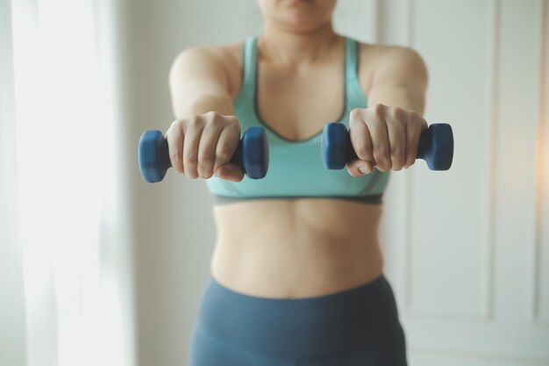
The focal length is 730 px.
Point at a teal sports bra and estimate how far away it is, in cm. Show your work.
Pixel: (297, 154)
Edge pixels: (239, 93), (380, 202)
Span in pixels = √((380 - 239)² + (202 - 93)²) = 178 px
Actual span ≈ 32.4 cm
Distance from the camera = focal length · actual span / span in pixels = 730 · 32.4 / 178 = 132.9 cm
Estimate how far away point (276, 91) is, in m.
1.397
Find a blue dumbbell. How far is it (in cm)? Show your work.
Pixel: (426, 147)
Edge pixels: (321, 146), (452, 146)
Span in pixels = 452 - 321 = 131 px
Actual span ≈ 17.3 cm
Distance from the camera = focal length · actual span / span in pixels = 730 · 17.3 / 131 = 96.4 cm
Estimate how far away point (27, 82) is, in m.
1.565
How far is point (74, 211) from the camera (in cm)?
177.7
